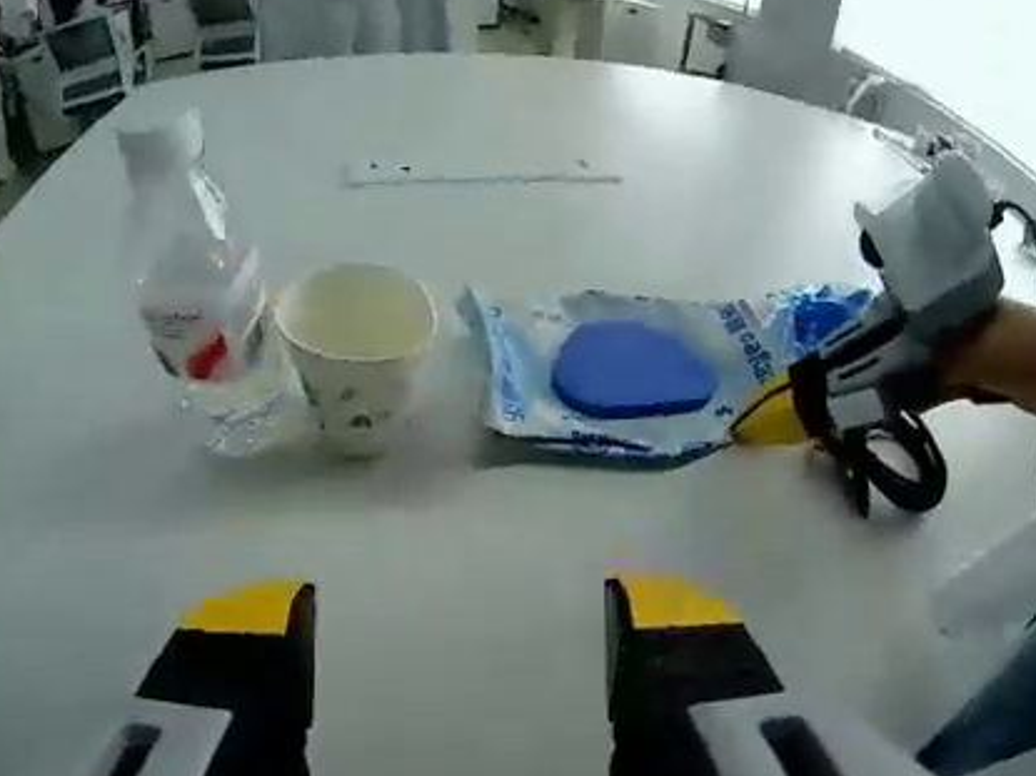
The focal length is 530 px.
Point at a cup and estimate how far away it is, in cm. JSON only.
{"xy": [358, 323], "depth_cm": 25.1}
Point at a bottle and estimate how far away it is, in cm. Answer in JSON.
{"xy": [198, 270], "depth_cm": 18.4}
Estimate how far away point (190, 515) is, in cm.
23.5
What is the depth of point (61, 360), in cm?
30.2
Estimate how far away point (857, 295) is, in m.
0.35
